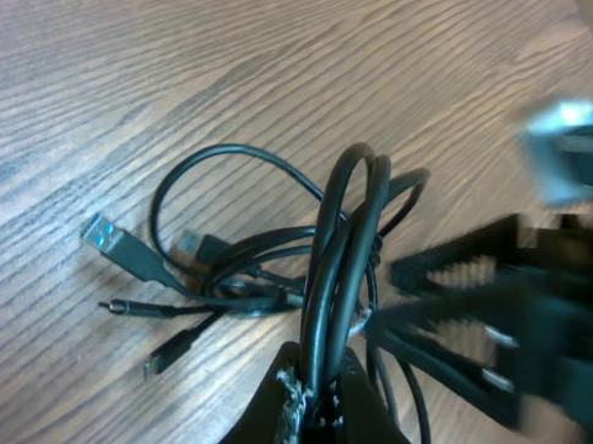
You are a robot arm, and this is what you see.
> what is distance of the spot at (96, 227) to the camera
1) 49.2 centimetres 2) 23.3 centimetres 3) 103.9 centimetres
2) 23.3 centimetres
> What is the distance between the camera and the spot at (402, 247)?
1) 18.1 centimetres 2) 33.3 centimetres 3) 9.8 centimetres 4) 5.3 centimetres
2) 33.3 centimetres
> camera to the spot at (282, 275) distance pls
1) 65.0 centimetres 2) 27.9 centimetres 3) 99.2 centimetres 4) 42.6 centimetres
2) 27.9 centimetres
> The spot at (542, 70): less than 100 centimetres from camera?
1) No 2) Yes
2) Yes
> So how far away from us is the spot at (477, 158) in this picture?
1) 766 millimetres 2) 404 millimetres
2) 404 millimetres
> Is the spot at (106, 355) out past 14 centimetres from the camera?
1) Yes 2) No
1) Yes
